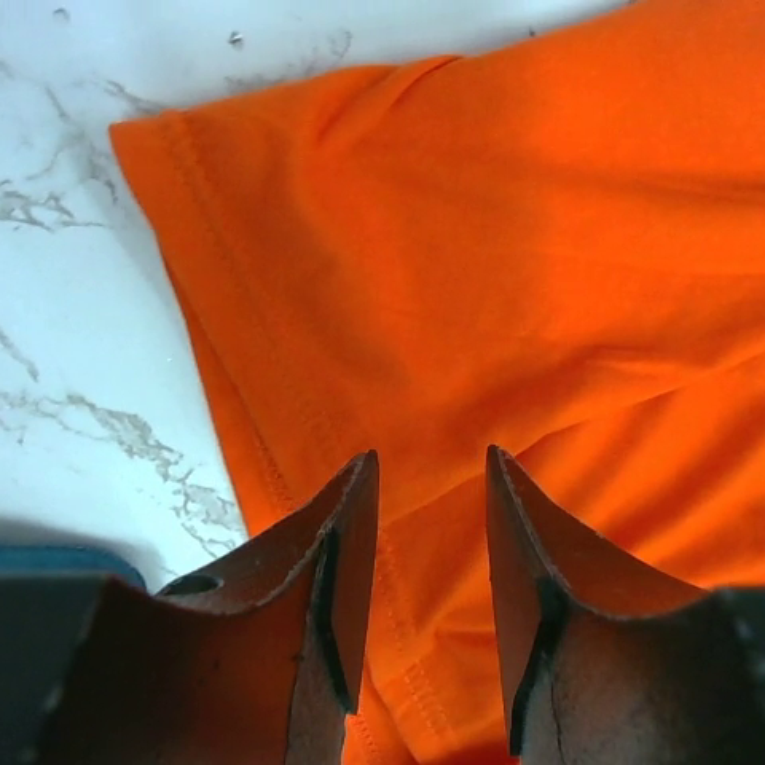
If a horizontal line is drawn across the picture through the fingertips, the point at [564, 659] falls below it.
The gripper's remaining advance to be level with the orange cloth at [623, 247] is 65 millimeters.
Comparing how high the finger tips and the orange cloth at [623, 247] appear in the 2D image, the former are lower.
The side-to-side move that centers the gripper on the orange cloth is 56 millimeters right.
